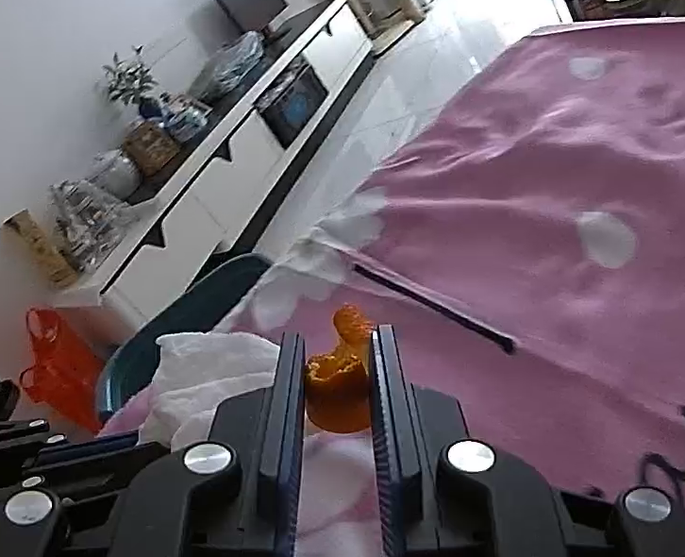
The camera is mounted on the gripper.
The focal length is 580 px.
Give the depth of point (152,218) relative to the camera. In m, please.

1.723 m

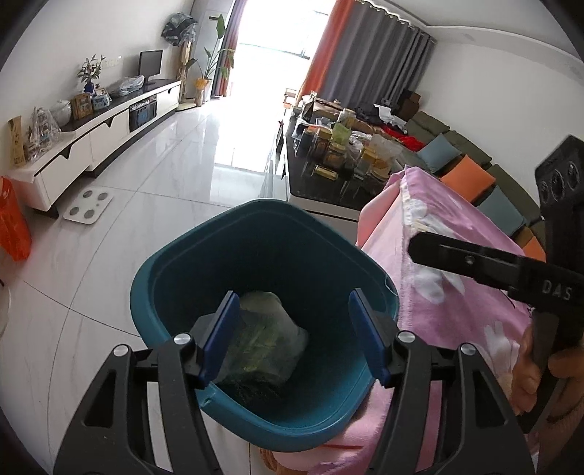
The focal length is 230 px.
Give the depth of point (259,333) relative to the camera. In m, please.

0.227 m

